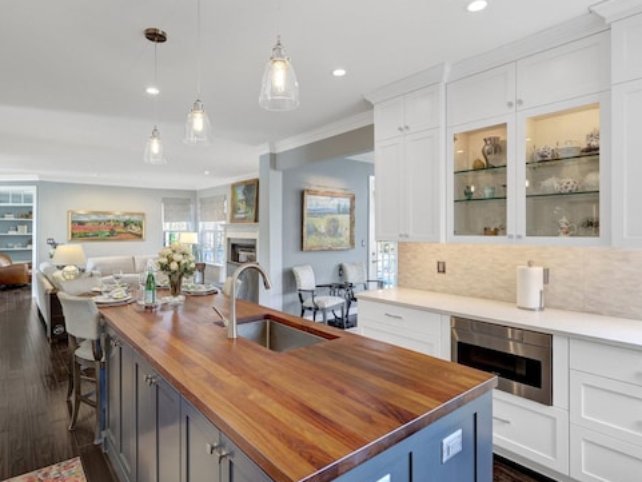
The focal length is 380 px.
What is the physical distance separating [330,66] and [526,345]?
2.23 metres

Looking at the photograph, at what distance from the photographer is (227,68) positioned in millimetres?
2707

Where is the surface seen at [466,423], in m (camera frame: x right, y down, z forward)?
(0.48, 0.61, 1.29)

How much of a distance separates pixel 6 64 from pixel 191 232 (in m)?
7.44

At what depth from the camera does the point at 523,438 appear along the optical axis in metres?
2.28

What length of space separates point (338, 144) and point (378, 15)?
2.16 metres

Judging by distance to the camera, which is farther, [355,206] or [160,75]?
[355,206]

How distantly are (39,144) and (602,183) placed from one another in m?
6.28

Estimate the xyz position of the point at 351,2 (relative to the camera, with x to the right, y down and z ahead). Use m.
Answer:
(0.16, -1.25, 1.96)

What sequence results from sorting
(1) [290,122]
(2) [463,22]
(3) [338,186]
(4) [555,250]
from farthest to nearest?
(3) [338,186], (1) [290,122], (4) [555,250], (2) [463,22]

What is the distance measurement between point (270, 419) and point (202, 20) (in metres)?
2.09

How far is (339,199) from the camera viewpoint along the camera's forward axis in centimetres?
631

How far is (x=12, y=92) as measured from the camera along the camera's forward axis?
303 cm

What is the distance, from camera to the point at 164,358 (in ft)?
5.00

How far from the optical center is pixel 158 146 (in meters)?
2.70

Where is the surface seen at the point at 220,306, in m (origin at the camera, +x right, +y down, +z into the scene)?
(-0.71, 0.46, 2.63)

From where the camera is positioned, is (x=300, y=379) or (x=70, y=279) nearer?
(x=300, y=379)

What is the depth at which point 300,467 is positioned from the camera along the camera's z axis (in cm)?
83

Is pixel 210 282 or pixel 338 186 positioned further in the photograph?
pixel 210 282

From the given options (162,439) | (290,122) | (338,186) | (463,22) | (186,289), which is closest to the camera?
(162,439)

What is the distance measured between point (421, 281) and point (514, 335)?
1195 millimetres

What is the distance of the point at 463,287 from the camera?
3130 mm

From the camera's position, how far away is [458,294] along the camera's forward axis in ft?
10.4
